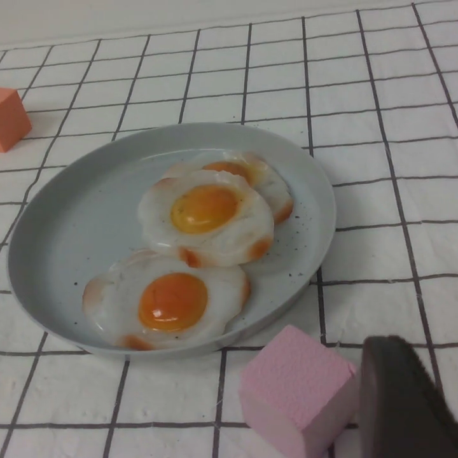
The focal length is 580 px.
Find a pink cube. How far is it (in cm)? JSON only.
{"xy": [299, 382], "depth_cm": 22.2}
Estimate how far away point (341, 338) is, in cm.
27.4
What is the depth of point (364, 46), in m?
0.473
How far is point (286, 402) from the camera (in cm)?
21.7
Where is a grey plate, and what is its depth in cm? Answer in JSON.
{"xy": [76, 233], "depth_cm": 35.8}
